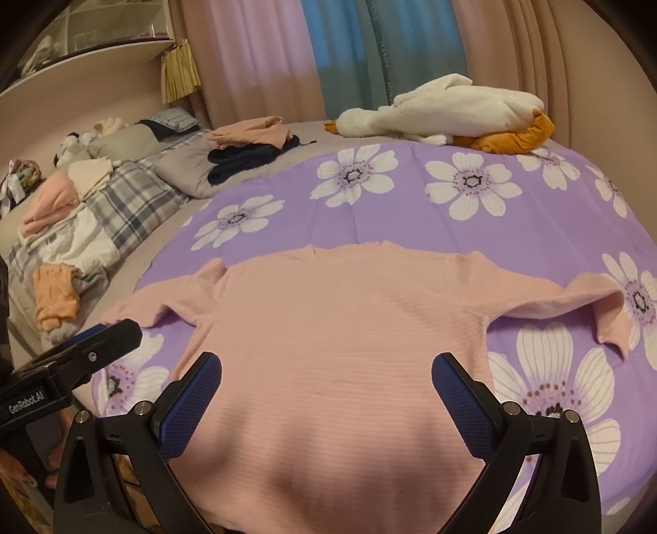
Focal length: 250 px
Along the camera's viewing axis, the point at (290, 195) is 64.9 cm out.
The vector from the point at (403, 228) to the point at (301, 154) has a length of 47.4 cm.
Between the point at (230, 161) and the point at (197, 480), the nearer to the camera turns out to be the point at (197, 480).
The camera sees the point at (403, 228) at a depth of 43.1 cm.
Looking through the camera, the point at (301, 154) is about 72.1 cm away.
